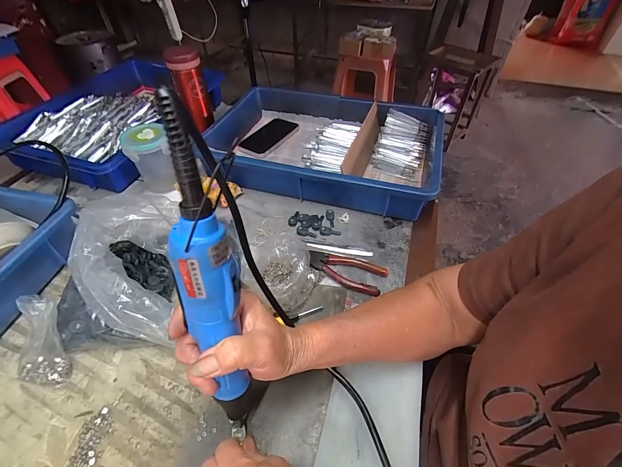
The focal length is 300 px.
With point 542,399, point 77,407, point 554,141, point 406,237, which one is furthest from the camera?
point 554,141

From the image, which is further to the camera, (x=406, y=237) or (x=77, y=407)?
(x=406, y=237)

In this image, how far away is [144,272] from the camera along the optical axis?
42.4cm

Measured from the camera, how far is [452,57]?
1.385m

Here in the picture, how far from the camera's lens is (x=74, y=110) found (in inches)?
24.68

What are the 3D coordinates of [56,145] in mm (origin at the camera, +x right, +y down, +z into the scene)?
(-467, -162, 551)

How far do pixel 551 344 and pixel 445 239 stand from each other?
111.5cm

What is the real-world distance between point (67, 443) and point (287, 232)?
35.6 cm

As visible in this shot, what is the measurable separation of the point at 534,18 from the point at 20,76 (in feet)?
9.146

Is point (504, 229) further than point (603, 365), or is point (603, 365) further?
point (504, 229)

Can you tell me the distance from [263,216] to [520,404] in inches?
16.20

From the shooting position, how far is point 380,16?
130.8 cm

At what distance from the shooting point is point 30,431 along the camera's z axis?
0.308 m

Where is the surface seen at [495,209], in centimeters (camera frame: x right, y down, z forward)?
(80.5, -10.4, 130.8)

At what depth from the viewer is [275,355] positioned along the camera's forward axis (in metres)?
0.231

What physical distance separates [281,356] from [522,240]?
0.222m

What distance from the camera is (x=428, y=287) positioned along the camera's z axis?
321mm

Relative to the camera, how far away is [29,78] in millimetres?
1433

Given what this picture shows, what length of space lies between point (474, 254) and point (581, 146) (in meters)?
0.964

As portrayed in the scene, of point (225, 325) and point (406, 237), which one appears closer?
point (225, 325)

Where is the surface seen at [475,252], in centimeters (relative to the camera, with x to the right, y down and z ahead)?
(65.7, 7.6, 119.5)

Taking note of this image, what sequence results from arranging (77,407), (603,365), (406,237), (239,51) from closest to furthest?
(603,365) < (77,407) < (406,237) < (239,51)

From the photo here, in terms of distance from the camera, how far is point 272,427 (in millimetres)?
311
